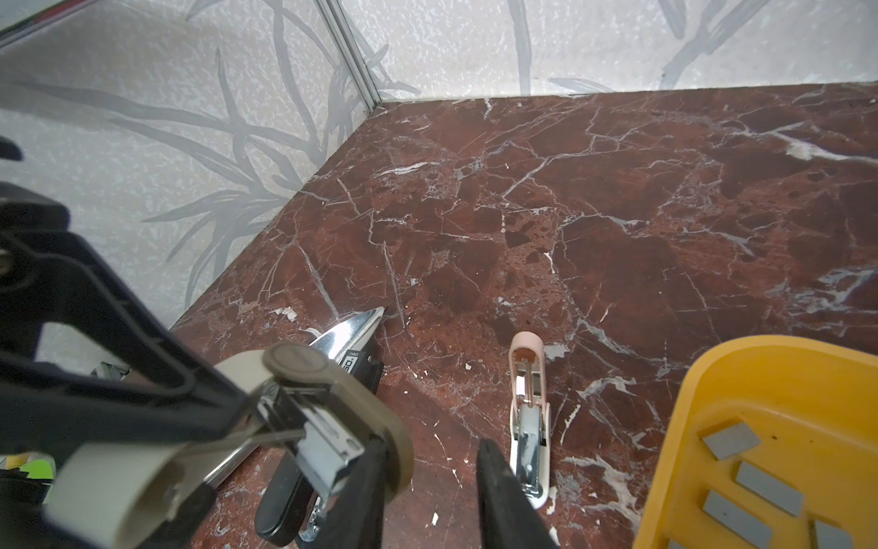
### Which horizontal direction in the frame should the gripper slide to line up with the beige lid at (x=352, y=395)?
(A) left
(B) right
A

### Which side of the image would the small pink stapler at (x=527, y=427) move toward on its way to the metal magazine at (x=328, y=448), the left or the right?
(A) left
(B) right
A

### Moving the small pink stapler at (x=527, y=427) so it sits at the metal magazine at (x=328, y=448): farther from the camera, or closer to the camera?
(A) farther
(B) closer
B

